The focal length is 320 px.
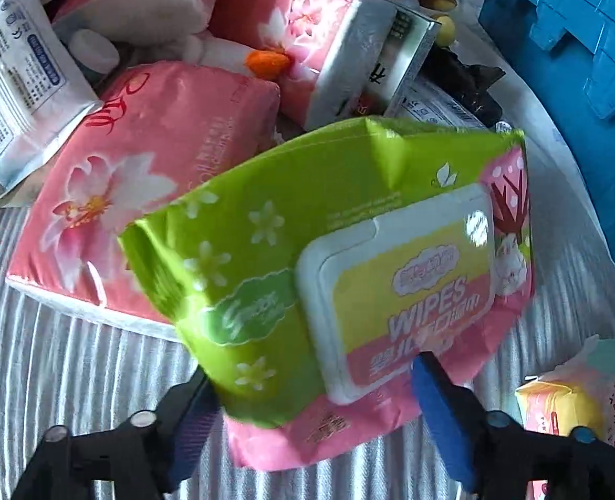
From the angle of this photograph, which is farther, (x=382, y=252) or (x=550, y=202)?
(x=550, y=202)

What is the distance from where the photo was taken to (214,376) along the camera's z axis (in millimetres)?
85

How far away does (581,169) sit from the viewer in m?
0.233

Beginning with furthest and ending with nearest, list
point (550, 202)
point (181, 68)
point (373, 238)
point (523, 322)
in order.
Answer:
point (550, 202) > point (523, 322) > point (181, 68) > point (373, 238)

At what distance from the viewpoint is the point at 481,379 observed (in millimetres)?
133

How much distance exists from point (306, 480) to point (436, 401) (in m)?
0.065

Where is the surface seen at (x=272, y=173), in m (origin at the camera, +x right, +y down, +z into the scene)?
(-0.008, -0.018, 0.074)

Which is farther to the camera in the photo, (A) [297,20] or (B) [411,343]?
(A) [297,20]

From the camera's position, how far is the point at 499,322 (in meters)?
0.122

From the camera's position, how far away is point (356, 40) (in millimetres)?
140

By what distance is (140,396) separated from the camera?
111 mm

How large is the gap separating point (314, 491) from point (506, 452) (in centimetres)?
8.2

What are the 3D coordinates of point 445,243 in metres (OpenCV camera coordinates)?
(0.044, -0.003, 0.097)

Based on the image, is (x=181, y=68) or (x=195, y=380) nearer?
(x=195, y=380)

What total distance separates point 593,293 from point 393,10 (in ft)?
0.777

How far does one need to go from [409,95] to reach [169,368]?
0.732ft

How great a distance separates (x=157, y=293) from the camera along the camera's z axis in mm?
74

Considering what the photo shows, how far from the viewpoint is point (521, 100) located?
0.876 feet

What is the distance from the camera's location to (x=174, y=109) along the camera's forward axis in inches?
4.38

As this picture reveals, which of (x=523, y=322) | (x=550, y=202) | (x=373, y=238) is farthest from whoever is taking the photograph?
(x=550, y=202)

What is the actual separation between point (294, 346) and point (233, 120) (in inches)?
3.44

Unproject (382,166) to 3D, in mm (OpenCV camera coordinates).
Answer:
(20, -23, 85)

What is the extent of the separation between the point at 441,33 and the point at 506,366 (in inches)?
10.13
